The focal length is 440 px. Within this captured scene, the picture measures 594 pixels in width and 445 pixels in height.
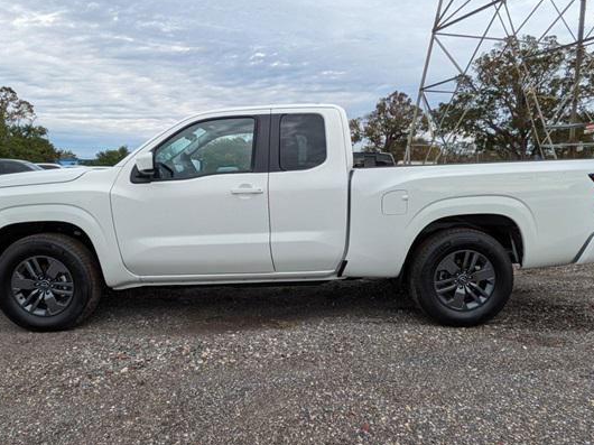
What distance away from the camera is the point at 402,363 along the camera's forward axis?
9.84 feet

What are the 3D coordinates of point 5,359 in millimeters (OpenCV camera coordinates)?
(-2092, 980, 3080)

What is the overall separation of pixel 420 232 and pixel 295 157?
1.22 m

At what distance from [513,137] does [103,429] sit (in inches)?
956

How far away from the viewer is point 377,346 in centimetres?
326

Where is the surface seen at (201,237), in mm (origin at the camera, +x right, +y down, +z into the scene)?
(-777, 118, 3552)

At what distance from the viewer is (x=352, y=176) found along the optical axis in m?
3.63

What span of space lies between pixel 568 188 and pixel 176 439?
3422 mm

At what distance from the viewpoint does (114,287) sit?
368cm

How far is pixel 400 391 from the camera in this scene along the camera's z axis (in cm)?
263

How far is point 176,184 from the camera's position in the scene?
354cm

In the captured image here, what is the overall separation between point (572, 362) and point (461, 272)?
98 centimetres

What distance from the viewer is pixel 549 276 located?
212 inches

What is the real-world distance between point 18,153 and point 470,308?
42237mm

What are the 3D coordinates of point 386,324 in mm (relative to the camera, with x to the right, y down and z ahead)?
(746, 857, 3745)

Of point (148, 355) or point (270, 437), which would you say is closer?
point (270, 437)

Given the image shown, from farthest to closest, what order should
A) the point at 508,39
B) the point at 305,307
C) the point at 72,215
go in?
the point at 508,39
the point at 305,307
the point at 72,215

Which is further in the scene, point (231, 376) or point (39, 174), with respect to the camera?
point (39, 174)

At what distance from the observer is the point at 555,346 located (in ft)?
10.8

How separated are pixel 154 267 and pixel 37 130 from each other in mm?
57005

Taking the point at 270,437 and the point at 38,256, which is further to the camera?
the point at 38,256

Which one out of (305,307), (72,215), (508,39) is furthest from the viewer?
(508,39)

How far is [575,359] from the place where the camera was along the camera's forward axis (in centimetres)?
309
